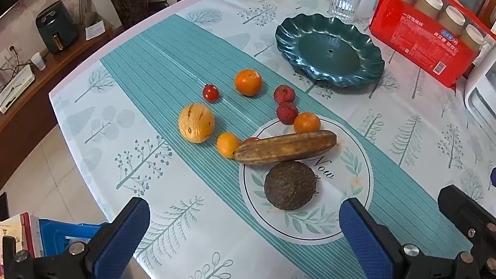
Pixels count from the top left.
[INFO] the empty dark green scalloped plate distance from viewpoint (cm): 43.7
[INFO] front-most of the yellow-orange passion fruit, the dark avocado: dark avocado
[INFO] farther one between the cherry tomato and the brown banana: cherry tomato
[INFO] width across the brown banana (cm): 3.2
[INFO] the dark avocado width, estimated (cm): 6.3
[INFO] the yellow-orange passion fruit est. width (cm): 5.3
